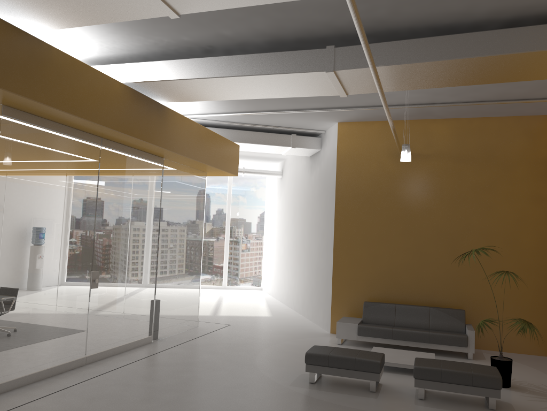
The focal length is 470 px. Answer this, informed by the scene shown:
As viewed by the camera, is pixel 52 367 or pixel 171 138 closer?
pixel 52 367

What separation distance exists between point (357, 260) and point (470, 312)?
7.79 ft

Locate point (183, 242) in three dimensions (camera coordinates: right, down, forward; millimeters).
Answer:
(-1777, 733, 9352)

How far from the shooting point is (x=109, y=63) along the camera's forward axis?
7.36 metres

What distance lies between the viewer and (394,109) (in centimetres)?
911

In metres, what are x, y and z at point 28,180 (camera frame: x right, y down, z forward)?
(-2.97, -0.30, 5.75)

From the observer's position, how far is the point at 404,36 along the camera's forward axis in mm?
5909

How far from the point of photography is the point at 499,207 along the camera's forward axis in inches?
359

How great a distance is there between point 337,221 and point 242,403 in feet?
17.4

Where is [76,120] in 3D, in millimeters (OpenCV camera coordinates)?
(-2492, -1072, 5997)

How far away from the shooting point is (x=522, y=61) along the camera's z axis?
5.45 m

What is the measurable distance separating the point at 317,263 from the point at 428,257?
8.75 ft

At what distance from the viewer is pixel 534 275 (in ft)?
29.0

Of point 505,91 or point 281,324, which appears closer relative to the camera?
point 505,91

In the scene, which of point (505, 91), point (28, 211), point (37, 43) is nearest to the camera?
point (37, 43)

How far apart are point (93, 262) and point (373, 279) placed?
5.53 m

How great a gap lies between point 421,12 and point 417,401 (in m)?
4.60

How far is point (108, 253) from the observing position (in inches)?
284

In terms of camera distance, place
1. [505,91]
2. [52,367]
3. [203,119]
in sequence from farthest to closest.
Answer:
1. [203,119]
2. [505,91]
3. [52,367]

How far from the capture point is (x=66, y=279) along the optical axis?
6382mm

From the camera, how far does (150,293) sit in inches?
327

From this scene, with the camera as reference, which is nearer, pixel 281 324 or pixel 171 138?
pixel 171 138

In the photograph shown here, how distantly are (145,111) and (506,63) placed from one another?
494cm
